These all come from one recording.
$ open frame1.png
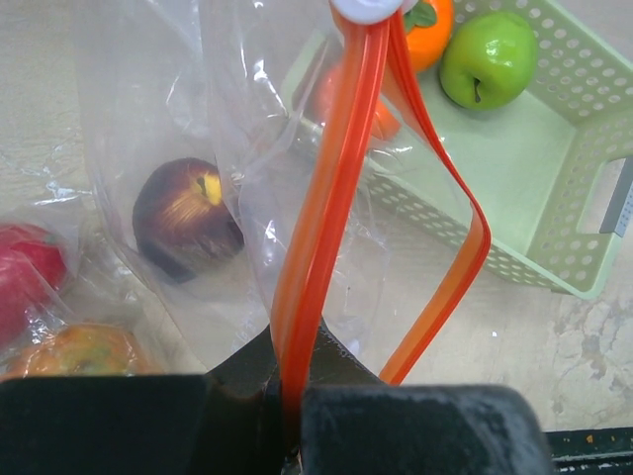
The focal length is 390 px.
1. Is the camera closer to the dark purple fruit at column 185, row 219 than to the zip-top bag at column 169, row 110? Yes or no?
Yes
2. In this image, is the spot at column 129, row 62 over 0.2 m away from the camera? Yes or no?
Yes
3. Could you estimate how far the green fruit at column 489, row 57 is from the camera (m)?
0.311 m
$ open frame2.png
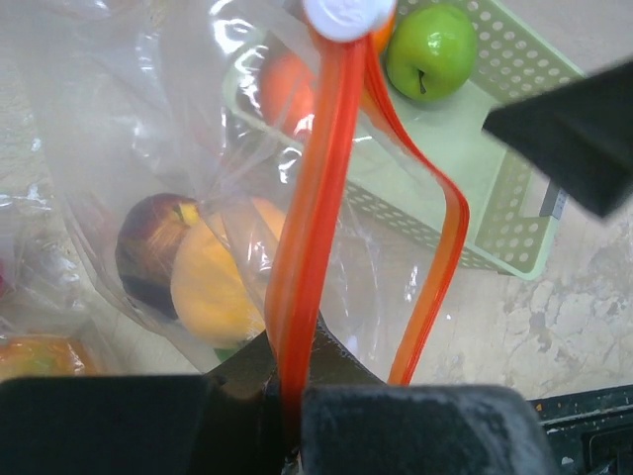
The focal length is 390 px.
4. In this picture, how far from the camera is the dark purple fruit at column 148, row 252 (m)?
0.267 m
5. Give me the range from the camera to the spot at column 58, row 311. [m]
0.278 m
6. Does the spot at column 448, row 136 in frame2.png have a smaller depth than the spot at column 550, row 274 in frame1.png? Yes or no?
No
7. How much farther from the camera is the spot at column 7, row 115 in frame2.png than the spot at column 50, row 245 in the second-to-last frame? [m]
0.049 m
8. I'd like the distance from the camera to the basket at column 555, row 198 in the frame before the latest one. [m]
0.388 m
